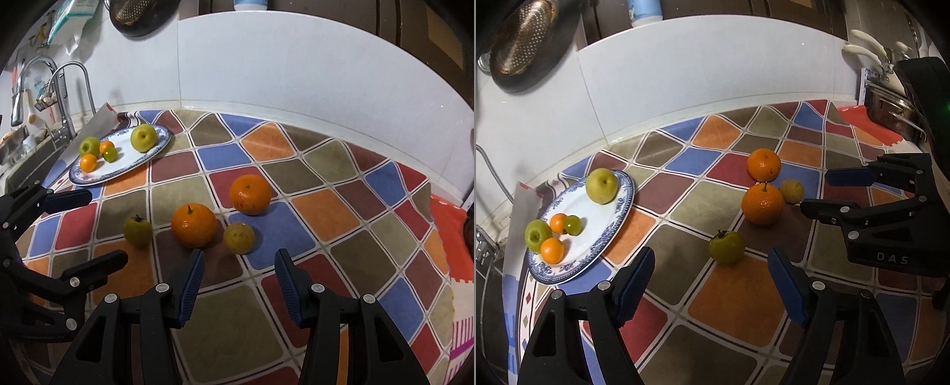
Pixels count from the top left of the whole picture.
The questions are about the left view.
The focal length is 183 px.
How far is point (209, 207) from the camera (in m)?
0.199
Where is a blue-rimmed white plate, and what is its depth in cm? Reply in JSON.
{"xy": [154, 149], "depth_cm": 27.0}
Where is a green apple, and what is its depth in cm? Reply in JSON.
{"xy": [89, 146], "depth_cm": 24.7}
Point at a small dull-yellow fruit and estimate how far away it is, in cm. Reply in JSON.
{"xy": [238, 238], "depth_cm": 14.9}
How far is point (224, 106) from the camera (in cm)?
31.2
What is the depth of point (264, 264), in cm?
15.4
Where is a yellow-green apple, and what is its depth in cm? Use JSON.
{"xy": [143, 138], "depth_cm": 25.9}
